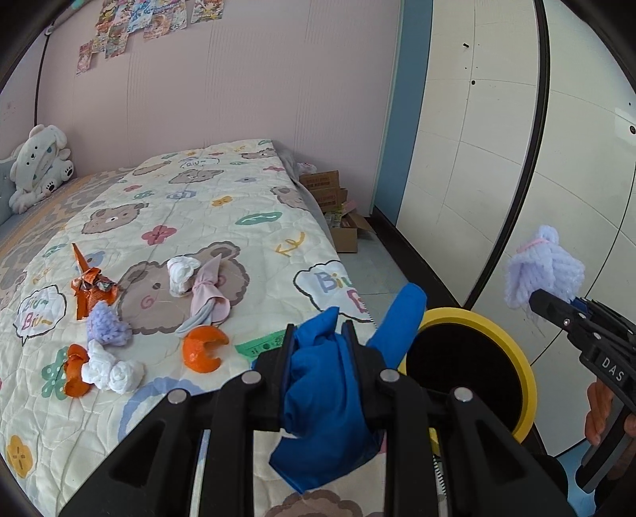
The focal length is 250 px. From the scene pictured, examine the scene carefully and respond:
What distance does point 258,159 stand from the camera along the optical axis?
1.064 m

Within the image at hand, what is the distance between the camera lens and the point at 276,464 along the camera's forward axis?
2.56 inches

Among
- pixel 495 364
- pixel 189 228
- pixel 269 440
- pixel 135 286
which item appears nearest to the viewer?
pixel 269 440

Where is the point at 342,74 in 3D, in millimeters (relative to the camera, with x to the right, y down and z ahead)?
(155, -1248, 1183)

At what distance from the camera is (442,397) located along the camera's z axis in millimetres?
70

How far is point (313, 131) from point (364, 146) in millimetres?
369

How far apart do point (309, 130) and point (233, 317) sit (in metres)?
1.473

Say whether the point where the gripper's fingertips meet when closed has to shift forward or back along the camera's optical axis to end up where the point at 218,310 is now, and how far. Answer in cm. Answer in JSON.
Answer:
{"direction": "forward", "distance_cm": 15.0}

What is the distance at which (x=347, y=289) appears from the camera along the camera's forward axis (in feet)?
1.199

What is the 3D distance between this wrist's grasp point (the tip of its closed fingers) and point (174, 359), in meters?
0.201

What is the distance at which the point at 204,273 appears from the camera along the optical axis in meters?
0.313

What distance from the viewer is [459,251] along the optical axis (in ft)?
3.042

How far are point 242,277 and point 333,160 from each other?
1442 mm

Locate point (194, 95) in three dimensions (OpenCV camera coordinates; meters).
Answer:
(-0.776, -1.100, 1.098)

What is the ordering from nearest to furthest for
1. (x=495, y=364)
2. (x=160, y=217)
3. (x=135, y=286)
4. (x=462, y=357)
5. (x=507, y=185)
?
(x=135, y=286), (x=495, y=364), (x=462, y=357), (x=160, y=217), (x=507, y=185)

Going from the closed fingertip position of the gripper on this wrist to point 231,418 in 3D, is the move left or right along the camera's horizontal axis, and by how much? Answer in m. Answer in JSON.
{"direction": "left", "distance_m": 0.024}

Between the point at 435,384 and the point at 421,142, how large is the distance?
46.49 inches

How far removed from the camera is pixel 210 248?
0.416 meters

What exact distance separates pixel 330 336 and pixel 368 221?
1827mm

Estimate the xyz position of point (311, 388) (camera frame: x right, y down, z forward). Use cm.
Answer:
(-0.2, 4.1, 7.8)

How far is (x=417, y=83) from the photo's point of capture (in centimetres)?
99.7

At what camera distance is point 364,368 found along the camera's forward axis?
83 millimetres

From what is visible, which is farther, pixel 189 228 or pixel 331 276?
pixel 189 228

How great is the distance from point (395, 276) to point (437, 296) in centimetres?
33.7

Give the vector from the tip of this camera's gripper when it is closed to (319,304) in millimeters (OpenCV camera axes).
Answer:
(2, 11, 202)

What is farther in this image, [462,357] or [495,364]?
[462,357]
